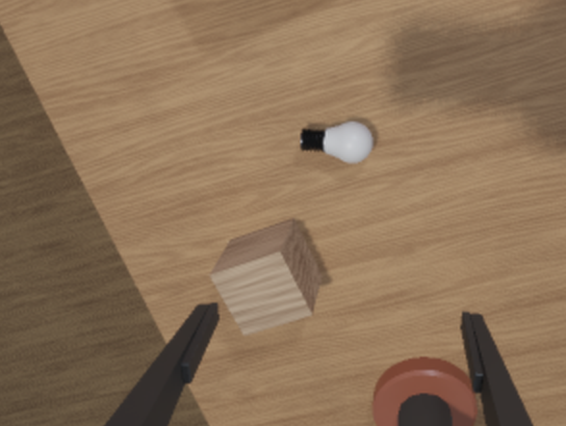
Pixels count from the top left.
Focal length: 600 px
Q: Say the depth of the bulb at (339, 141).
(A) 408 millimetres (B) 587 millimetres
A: (A)
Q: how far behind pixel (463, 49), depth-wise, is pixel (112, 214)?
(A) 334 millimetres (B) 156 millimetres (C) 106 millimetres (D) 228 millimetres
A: (C)
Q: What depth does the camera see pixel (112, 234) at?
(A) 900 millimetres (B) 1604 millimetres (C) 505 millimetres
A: (C)
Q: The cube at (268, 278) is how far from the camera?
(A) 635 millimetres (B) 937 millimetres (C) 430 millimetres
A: (C)
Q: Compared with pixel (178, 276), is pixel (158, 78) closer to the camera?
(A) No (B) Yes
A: (B)
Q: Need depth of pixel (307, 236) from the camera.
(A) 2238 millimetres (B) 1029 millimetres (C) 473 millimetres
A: (C)
